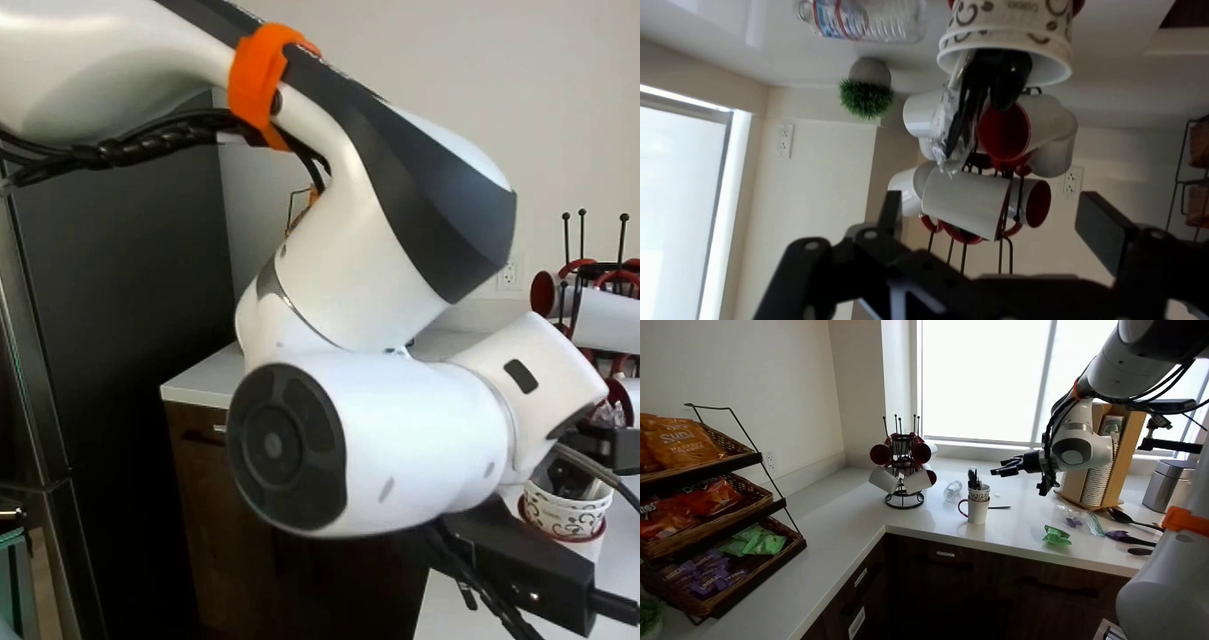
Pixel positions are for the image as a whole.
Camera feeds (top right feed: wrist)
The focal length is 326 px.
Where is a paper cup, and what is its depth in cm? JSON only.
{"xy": [1009, 26], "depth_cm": 17.7}
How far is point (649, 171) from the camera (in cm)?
93.2
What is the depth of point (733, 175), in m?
1.08
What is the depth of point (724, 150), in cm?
109.4
